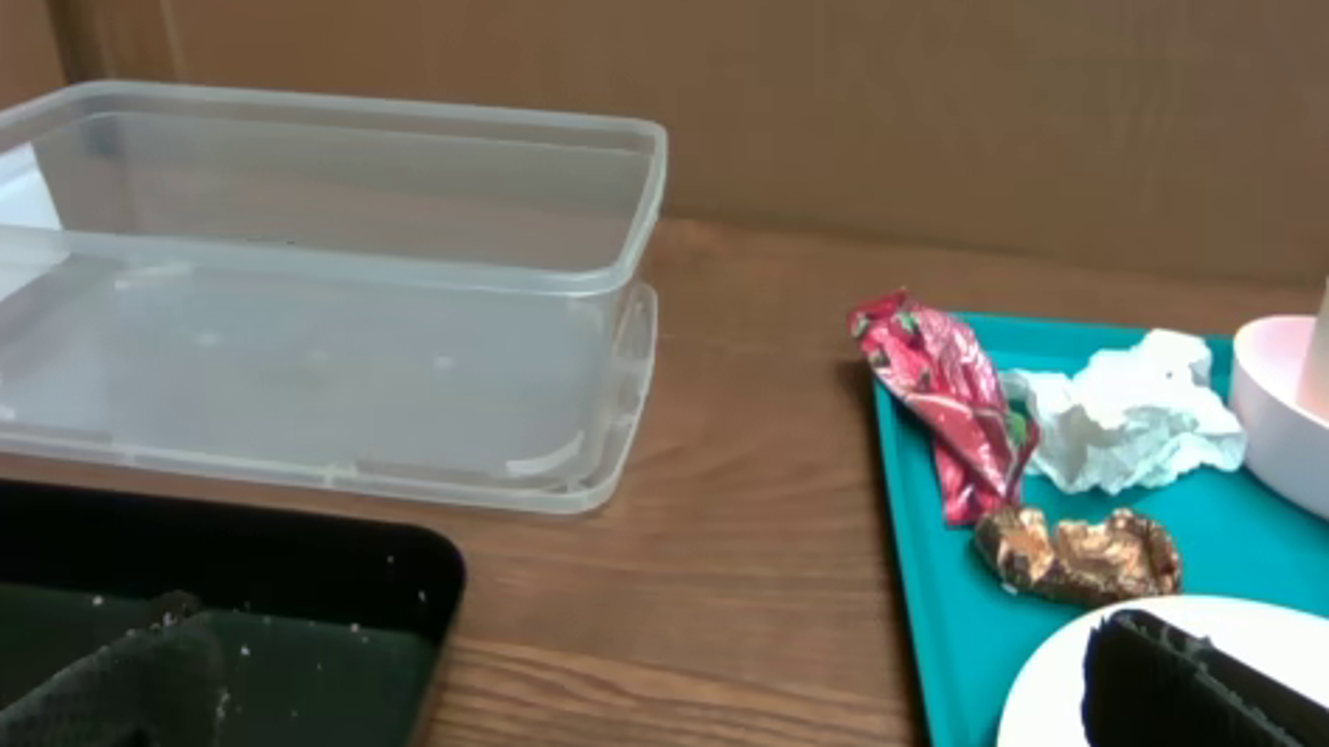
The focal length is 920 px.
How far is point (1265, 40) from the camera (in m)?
0.515
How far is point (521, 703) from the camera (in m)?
0.285
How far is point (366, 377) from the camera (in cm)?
34.9
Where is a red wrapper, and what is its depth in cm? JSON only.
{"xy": [920, 346], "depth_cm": 43.3}
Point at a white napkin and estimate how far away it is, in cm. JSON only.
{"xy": [1133, 417], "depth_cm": 36.4}
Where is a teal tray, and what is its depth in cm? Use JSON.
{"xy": [1262, 551], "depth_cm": 35.5}
